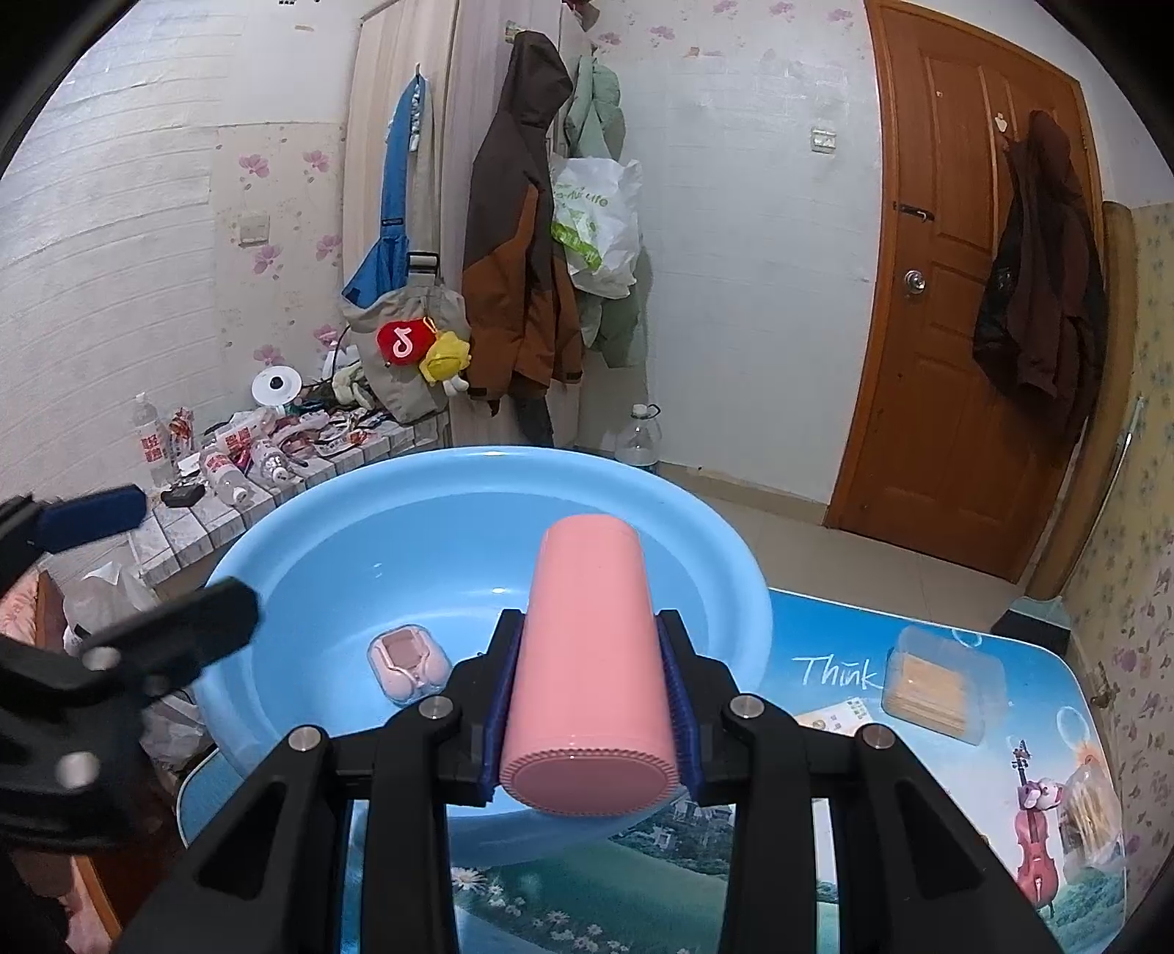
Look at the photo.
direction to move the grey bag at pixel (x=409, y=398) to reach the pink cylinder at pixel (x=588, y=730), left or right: right
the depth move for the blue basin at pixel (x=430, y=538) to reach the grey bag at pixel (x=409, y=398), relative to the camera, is farther
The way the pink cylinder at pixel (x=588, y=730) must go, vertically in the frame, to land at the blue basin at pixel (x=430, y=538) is up.
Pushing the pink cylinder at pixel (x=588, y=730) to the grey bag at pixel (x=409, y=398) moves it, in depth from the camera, farther
